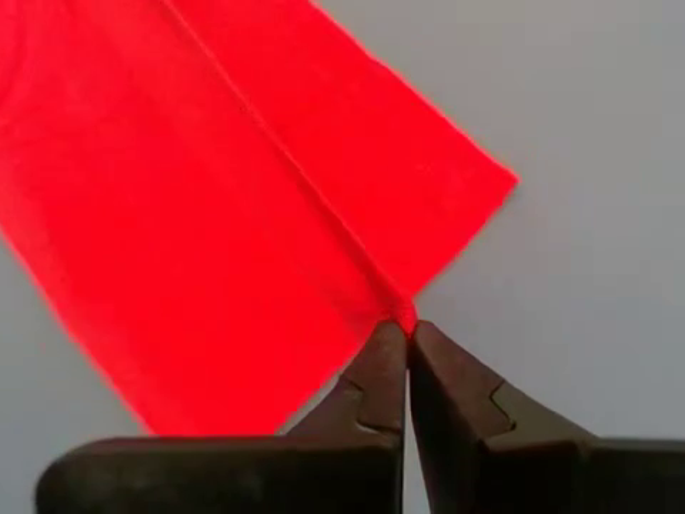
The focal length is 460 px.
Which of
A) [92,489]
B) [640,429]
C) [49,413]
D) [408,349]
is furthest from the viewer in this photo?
[49,413]

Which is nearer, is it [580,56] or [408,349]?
[408,349]

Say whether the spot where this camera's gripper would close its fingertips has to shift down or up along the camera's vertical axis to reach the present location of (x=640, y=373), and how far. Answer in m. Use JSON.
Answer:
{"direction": "down", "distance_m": 0.031}

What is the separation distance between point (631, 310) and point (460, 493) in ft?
0.563

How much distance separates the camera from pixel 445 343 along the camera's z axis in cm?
9.3

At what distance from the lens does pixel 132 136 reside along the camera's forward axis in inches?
8.68

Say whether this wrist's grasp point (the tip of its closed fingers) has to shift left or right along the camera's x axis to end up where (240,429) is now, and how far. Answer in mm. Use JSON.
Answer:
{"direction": "left", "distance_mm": 62}

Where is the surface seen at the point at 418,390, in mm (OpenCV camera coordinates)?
(15, 26, 90)

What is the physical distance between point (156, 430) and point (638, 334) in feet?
0.721

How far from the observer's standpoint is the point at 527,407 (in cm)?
6.7

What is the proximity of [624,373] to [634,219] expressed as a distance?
0.225 ft

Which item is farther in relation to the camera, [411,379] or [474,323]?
[474,323]

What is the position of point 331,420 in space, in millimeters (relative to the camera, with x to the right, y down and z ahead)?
(-1, 22, 63)

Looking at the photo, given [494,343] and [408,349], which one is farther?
[494,343]

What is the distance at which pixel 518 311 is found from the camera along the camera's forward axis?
8.20 inches

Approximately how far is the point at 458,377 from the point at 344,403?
21mm

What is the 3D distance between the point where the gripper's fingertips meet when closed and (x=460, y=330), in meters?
0.112

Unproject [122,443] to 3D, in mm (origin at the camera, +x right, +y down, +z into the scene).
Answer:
(-17, 15, 37)

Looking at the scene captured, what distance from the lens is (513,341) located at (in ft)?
0.682

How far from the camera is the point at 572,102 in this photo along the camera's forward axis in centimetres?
21.2

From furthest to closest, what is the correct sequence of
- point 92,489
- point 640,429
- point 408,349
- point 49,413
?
point 49,413, point 640,429, point 408,349, point 92,489

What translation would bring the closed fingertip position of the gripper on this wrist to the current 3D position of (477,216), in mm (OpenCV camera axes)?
(45, -38, 103)

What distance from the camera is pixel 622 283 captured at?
201 millimetres

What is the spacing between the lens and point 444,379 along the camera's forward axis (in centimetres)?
7.7

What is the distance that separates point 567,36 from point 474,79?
47mm

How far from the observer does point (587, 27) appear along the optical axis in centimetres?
21.4

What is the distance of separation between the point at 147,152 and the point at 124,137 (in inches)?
0.51
